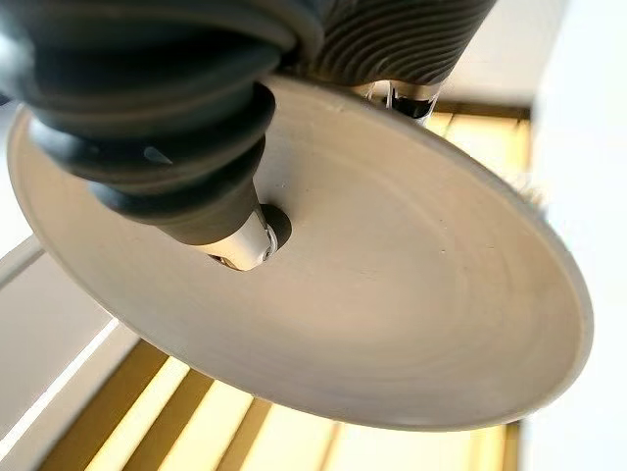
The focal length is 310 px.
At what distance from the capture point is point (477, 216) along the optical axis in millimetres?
86

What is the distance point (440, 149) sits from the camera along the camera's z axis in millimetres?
71

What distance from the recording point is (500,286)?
0.355 feet

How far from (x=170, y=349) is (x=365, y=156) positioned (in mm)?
191

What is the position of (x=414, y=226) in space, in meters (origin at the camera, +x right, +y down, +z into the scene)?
(0.039, -0.008, 0.104)

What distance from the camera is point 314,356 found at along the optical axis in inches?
7.88

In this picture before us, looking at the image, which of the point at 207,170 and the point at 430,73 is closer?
the point at 207,170

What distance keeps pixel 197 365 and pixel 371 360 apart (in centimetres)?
12.0

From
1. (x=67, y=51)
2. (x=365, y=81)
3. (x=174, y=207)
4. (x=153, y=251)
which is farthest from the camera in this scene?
(x=153, y=251)

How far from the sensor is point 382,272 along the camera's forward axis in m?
0.140

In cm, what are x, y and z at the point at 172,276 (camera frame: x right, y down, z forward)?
(-7.3, 1.5, 18.0)

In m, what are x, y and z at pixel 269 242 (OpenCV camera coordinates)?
(-0.011, -0.003, 0.118)

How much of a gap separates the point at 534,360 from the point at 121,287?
205 mm

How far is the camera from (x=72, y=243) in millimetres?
153

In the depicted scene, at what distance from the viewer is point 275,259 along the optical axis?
0.518 feet

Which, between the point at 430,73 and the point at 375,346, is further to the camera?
the point at 375,346

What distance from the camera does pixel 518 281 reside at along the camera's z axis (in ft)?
0.332

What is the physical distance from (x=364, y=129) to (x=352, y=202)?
37 millimetres

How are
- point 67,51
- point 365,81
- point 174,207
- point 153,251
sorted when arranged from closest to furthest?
point 67,51 → point 174,207 → point 365,81 → point 153,251

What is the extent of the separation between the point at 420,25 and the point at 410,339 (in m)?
0.133

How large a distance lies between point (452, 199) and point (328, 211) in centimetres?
4.6

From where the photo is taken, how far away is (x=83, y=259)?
16.2 centimetres
